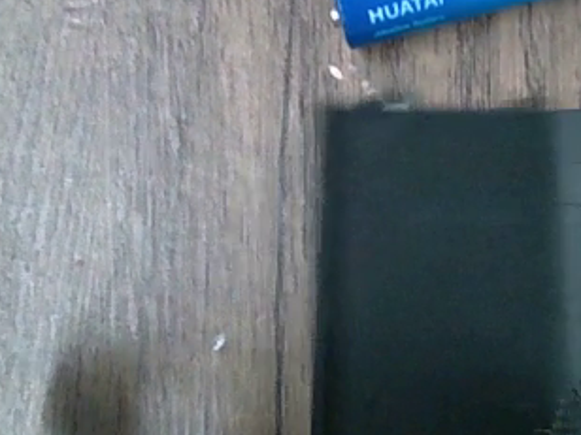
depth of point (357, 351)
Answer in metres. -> 0.107 meters
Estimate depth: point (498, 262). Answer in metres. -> 0.104 meters
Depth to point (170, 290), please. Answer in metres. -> 0.112 meters
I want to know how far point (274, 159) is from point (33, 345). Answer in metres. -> 0.048 meters
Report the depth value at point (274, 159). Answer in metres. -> 0.110 meters
